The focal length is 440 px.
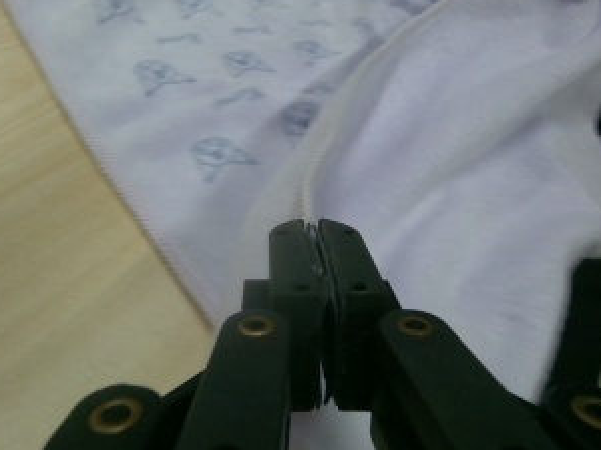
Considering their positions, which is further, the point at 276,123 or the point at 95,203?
the point at 276,123

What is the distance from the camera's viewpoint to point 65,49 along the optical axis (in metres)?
0.22

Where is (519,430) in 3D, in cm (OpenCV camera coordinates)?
(2.5, 2.4, 5.2)

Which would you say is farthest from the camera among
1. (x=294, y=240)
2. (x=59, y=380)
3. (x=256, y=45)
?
(x=256, y=45)

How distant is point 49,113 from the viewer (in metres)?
0.19

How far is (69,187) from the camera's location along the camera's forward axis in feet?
0.57

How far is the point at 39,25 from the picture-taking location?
223 millimetres

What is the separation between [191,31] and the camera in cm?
25.6

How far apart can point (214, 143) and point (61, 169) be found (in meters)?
0.07

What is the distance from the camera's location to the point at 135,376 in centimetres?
14.1

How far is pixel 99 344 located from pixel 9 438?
0.117ft

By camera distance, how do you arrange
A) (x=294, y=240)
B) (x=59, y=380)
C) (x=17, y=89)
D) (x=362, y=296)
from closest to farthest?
(x=362, y=296), (x=294, y=240), (x=59, y=380), (x=17, y=89)

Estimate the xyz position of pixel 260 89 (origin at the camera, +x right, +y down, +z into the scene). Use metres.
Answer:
(-0.022, -0.075, 0.240)

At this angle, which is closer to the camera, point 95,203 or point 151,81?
point 95,203

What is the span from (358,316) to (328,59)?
23.5 centimetres

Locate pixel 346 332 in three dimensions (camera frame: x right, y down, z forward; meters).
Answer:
(0.008, 0.019, 0.078)

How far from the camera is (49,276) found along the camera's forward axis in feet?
0.49

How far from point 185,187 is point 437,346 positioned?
0.14 meters

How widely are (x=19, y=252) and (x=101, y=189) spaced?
0.04 metres

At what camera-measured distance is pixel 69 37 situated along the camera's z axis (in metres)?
0.23

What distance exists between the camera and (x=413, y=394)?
59 mm

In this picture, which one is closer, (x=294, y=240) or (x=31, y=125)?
(x=294, y=240)

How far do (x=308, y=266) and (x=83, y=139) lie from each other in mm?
148
